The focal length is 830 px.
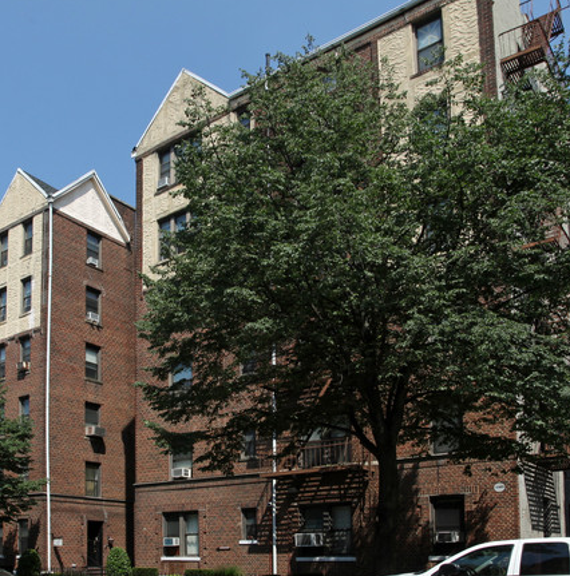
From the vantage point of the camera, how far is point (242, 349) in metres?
14.5

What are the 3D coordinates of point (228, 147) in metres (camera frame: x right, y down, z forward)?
(-1.14, -2.81, 16.48)

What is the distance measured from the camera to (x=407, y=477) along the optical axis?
2387cm

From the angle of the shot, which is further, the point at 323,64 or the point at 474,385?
the point at 323,64

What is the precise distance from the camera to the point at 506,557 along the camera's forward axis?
12.1m

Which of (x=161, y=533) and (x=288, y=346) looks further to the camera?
(x=161, y=533)

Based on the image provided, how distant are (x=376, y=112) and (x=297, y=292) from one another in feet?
14.9

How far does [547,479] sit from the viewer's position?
2427cm

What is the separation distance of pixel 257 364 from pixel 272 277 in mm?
4392

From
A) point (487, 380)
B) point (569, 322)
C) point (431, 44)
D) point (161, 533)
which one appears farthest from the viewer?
point (161, 533)

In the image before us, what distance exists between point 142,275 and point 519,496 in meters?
11.5

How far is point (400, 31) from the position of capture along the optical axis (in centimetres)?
2690

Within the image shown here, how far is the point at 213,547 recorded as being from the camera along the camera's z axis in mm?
29144

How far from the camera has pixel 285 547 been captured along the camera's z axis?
27.0 meters

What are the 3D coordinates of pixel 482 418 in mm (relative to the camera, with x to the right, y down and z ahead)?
(3790, 2515, 16180)

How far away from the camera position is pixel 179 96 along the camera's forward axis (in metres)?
34.0

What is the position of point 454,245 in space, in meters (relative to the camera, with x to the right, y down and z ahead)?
(3.02, -0.77, 14.92)

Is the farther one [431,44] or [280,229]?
[431,44]

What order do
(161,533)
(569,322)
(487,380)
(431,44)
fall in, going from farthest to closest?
(161,533) > (431,44) > (569,322) > (487,380)

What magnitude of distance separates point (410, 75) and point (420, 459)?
11862 millimetres

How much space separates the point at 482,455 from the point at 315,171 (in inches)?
245

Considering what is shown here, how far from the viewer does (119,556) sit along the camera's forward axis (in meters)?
29.6

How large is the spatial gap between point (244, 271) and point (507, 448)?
5.97 metres
